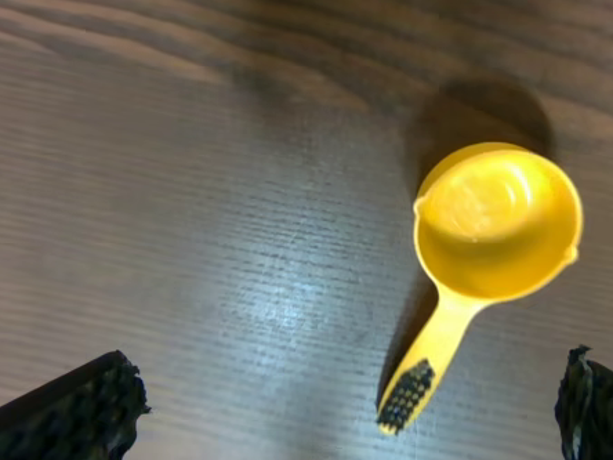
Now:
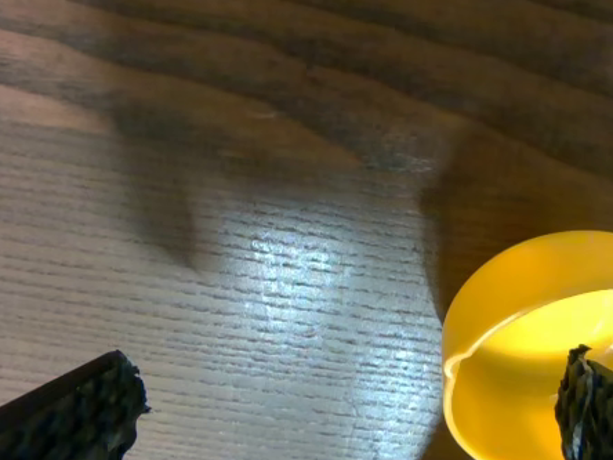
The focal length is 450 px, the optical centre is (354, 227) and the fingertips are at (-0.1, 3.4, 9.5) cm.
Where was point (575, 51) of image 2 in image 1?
[487, 51]
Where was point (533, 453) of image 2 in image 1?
[468, 286]
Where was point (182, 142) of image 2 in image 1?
[269, 92]
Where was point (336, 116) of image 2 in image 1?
[357, 80]
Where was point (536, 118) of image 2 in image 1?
[467, 86]
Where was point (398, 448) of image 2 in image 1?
[386, 311]
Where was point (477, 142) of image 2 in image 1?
[435, 99]
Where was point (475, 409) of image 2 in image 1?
[433, 255]
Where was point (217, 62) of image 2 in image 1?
[294, 48]
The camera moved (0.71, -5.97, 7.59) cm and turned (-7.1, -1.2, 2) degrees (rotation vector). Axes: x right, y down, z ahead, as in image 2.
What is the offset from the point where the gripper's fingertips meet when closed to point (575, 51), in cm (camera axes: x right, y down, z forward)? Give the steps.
In image 1: (487, 51)
Lens distortion: small
With the camera's turn undone = (487, 51) rotated by (7.1, 1.2, -2) degrees = (498, -24)
Parallax in x = 498 - 575 = -77 px
Pixels from centre = 498 - 354 = 144 px
Depth = (focal length * move right - pixels from centre * move ahead) / parallax = (450 * 0.71 - 144 * 7.59) / (-77) = (319.5 - 1092.96) / (-77) = -773.46 / (-77) = 10.0 cm
Right of the camera = (x - centre x) * depth / focal length = (575 - 354) * 10.0 / 450 = 4.9 cm
Down from the camera = (y - centre y) * depth / focal length = (51 - 227) * 10.0 / 450 = -3.9 cm
From the fingertips = (right, down, depth) - fingertips = (4.9, -3.9, 10.0) - (-0.1, 3.4, 9.5) = (5.0, -7.3, 0.5) cm
If I closed now, would that point be between the fingertips? no
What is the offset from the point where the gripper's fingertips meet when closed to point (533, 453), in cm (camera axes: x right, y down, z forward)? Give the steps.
In image 1: (468, 286)
Lens distortion: small
With the camera's turn undone = (468, 286) rotated by (7.1, 1.2, -2) degrees = (478, 226)
Parallax in y = 226 - 453 = -227 px
Pixels from centre = 226 - 227 = -1 px
Depth = (focal length * move down - pixels from centre * move ahead) / parallax = (450 * (-5.97) - (-1) * 7.59) / (-227) = (-2686.5 - (-7.59)) / (-227) = -2678.91 / (-227) = 11.8 cm
Right of the camera = (x - centre x) * depth / focal length = (533 - 354) * 11.8 / 450 = 4.7 cm
Down from the camera = (y - centre y) * depth / focal length = (453 - 227) * 11.8 / 450 = 5.9 cm
From the fingertips = (right, down, depth) - fingertips = (4.7, 5.9, 11.8) - (-0.1, 3.4, 9.5) = (4.8, 2.5, 2.3) cm
If I closed now, would that point be between the fingertips? no
